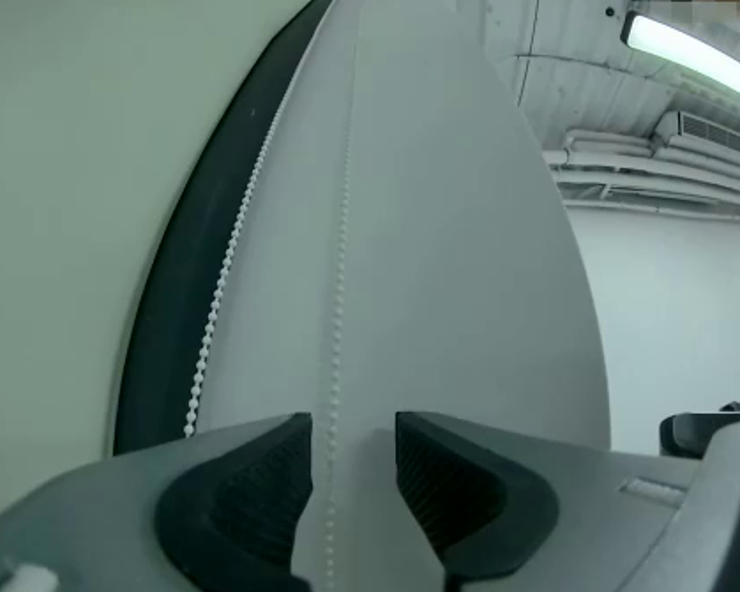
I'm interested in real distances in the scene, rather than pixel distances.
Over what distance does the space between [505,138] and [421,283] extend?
11.7cm

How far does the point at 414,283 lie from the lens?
13.4 cm

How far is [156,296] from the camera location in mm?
126

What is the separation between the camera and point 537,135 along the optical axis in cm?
156.6

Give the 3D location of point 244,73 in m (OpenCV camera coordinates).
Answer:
(-0.130, -0.240, 0.215)

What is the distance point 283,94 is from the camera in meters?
0.21

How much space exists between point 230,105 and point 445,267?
24.6cm

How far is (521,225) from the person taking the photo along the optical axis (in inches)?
5.31

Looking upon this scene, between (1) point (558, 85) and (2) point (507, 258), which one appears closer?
(2) point (507, 258)

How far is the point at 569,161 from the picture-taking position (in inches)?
53.41

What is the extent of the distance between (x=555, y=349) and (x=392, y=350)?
0.08m

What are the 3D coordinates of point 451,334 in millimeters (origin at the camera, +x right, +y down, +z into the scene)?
(39, 19, 125)

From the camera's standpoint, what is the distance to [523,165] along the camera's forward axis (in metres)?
0.14

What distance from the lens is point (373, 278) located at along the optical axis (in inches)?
5.37

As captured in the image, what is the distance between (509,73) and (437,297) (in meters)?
1.86

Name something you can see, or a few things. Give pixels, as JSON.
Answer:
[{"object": "bead chain", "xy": [339, 244]}]

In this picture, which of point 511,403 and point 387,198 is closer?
point 511,403
